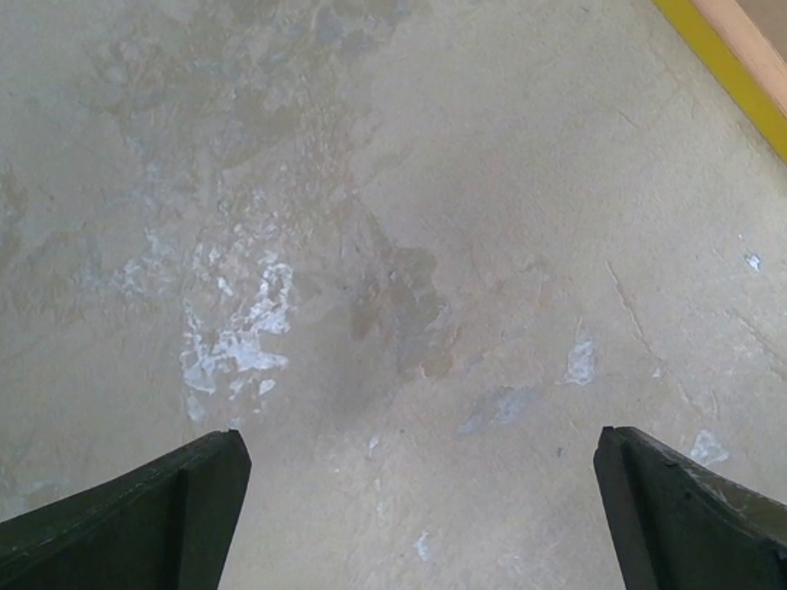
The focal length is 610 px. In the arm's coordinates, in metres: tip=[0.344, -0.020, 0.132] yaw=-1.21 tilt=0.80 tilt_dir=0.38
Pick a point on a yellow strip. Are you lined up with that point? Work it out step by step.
Yellow strip: at (733, 77)
Where the gripper would land if lowered vertically: (441, 389)
Error right in the image ≈ 0.121 m
Error up in the image ≈ 0.131 m
Image right, in the arm's axes = (cos(yaw), sin(yaw)) = (cos(-1.21), sin(-1.21)) = (0.353, -0.936)
Image up, in the arm's axes = (-sin(yaw), cos(yaw)) = (0.936, 0.353)
Move = error right · image right + error up · image up = 0.121 · (0.353, -0.936) + 0.131 · (0.936, 0.353) = (0.165, -0.067) m
New position = tip + move = (0.344, -0.020) + (0.165, -0.067) = (0.509, -0.087) m
Length of the move = √(0.165² + (-0.067)²) = 0.178 m
Lined up (within 0.02 m)? 0.178 ≥ 0.02, so no
